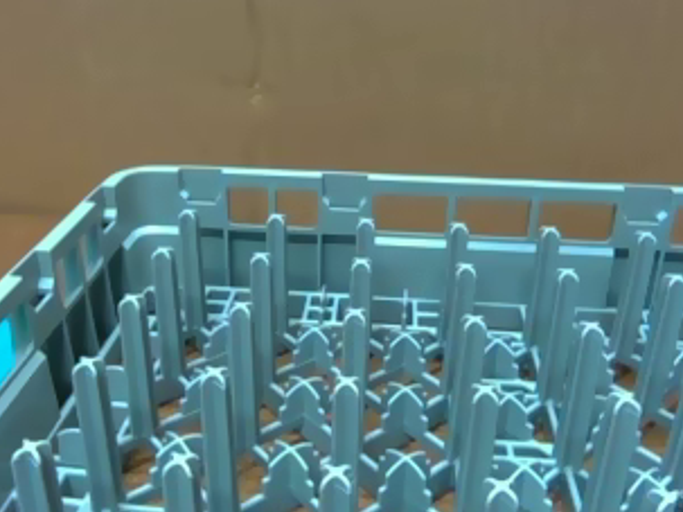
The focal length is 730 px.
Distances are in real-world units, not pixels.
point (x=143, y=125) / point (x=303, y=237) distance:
21.9 cm.
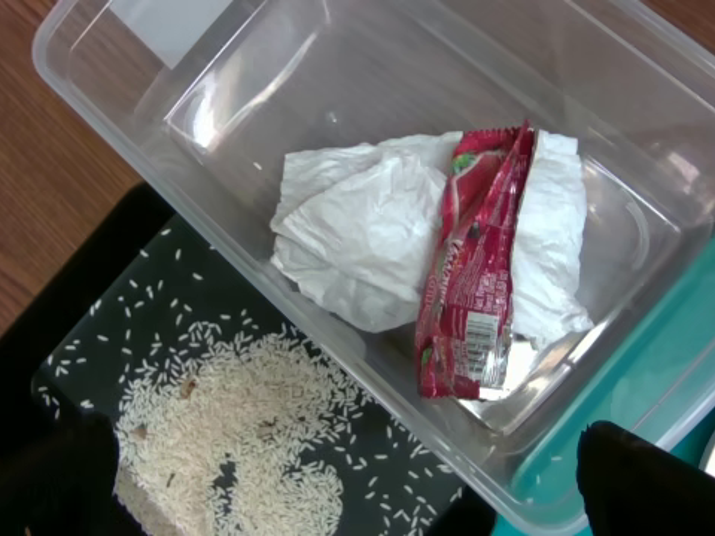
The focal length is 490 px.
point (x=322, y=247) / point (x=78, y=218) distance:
19.8 cm.
